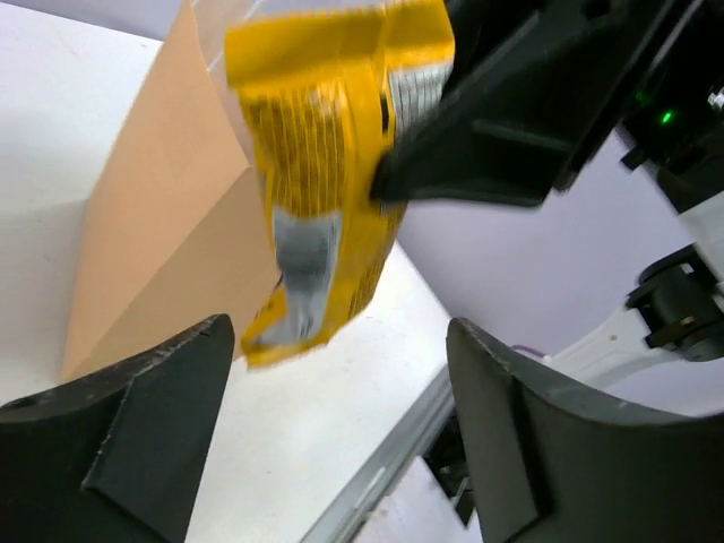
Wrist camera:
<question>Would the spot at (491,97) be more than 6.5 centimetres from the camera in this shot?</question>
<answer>yes</answer>
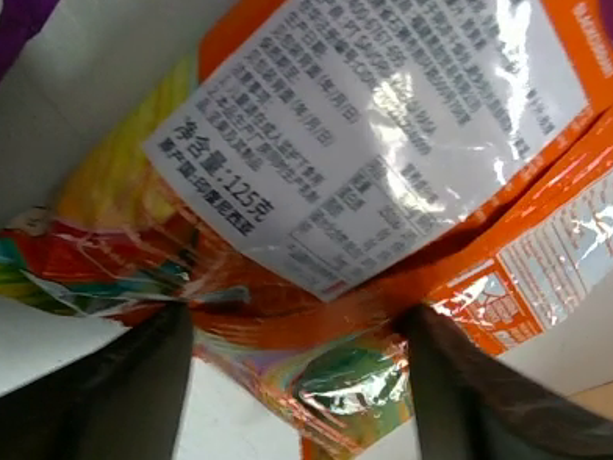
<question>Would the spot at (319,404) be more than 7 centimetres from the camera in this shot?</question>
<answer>yes</answer>
